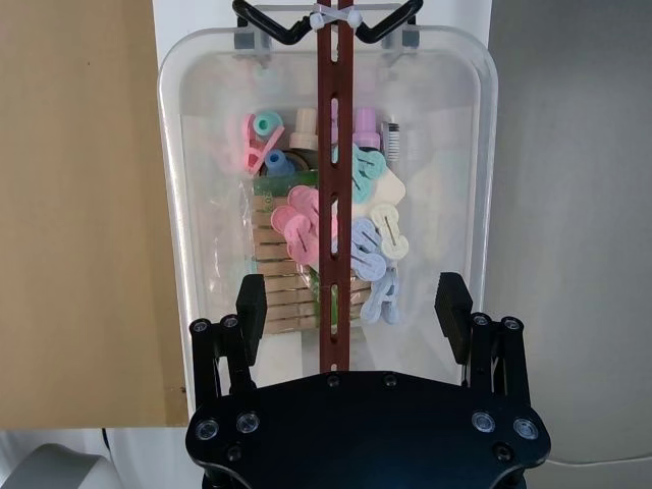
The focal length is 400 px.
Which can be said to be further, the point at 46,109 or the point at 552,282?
the point at 552,282

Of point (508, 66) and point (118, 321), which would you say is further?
point (508, 66)

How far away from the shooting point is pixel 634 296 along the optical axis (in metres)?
1.041

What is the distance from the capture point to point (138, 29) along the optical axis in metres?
0.377

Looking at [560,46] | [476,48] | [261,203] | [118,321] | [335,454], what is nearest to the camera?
[335,454]

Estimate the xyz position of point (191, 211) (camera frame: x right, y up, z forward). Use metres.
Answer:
(-0.082, 0.021, 0.245)

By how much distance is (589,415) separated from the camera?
110.6cm

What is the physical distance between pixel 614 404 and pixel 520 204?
63.1 cm

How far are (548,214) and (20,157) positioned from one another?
1075 mm

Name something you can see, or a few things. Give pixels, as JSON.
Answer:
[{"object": "handle", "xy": [297, 31]}]

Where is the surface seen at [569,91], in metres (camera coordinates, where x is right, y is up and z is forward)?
(0.587, 0.368, 0.947)

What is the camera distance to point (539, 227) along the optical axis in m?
1.024

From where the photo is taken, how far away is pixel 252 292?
17.1 cm

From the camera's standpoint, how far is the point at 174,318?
1.489 feet

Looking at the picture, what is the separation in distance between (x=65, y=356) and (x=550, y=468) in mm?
1281

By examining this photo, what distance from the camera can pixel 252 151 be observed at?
14.02 inches

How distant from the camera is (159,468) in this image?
68.9 cm

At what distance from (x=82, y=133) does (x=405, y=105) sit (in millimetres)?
321
